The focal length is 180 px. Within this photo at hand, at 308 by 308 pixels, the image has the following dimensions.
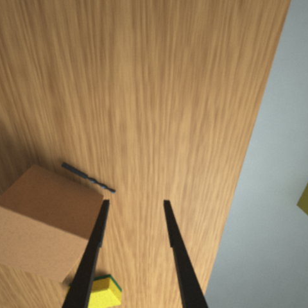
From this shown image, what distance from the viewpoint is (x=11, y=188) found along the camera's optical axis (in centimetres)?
18.4

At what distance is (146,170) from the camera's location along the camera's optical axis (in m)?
0.25

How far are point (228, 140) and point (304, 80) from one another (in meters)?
1.17

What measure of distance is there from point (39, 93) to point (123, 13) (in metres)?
0.12

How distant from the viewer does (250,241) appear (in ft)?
5.48

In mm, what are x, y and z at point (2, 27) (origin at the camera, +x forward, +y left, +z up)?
(163, 144, 119)

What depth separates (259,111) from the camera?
113.3 cm

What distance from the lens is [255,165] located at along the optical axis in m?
1.30

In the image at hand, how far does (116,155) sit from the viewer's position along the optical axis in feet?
0.76

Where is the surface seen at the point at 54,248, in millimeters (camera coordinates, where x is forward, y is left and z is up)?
(194, 111, -105)

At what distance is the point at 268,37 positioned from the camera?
7.35 inches

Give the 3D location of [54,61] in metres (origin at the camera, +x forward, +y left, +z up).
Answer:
(0.179, 0.102, 0.094)

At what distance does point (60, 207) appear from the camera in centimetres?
20.1

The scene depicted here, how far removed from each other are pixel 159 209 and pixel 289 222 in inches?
69.82

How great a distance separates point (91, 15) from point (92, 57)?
0.04 metres

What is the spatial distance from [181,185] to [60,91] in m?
0.19

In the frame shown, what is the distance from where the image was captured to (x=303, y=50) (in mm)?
1002
